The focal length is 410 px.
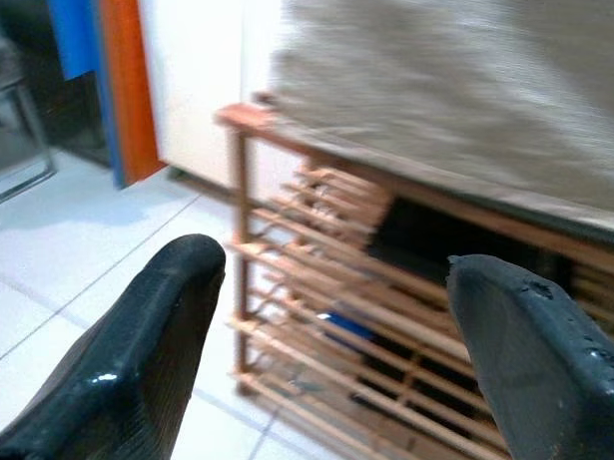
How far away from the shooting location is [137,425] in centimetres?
6.1

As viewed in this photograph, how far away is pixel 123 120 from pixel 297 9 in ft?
3.410

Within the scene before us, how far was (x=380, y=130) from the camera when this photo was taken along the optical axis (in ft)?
0.983

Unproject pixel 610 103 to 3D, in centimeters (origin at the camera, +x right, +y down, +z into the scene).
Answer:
(17.8, -7.4, 23.2)

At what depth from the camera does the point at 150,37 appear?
3.196ft

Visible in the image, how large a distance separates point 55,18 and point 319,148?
3.163ft

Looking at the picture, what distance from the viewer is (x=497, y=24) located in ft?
0.756

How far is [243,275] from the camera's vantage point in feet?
2.098

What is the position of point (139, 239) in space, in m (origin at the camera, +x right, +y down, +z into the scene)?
(-0.484, 0.028, 1.148)

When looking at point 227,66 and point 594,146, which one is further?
point 227,66

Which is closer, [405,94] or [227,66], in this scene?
[405,94]

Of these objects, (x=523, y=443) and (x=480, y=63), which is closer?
(x=523, y=443)

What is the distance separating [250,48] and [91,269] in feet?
2.288

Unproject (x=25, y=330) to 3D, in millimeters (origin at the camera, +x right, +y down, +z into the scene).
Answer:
(-636, 228, 895)

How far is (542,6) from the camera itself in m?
0.217

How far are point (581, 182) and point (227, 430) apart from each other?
2.454 feet

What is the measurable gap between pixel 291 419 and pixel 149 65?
3.036ft

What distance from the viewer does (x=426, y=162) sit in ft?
0.981

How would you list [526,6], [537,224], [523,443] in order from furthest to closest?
[537,224], [526,6], [523,443]

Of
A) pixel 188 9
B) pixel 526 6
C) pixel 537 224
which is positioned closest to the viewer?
pixel 526 6

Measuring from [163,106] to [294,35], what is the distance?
918 mm

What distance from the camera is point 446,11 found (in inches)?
9.33

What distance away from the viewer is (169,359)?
0.221 feet
